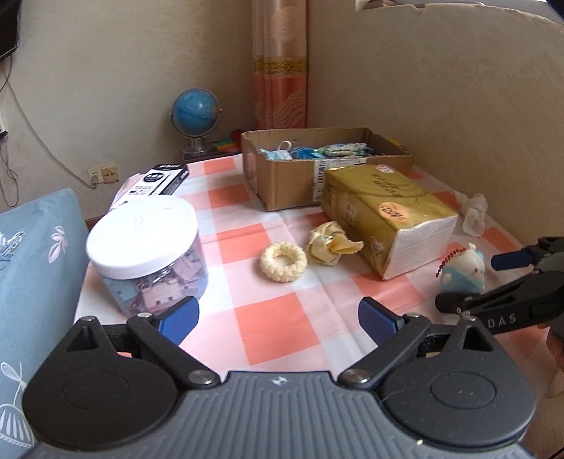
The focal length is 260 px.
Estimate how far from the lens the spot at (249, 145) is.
34.9 centimetres

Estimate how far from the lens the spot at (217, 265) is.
25.7 centimetres

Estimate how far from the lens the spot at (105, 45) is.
73.8 centimetres

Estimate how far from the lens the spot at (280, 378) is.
6.0 centimetres

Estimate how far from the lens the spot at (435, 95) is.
38.1 centimetres

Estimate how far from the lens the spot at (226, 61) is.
101.0 centimetres

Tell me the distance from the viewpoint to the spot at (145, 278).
16.9 centimetres

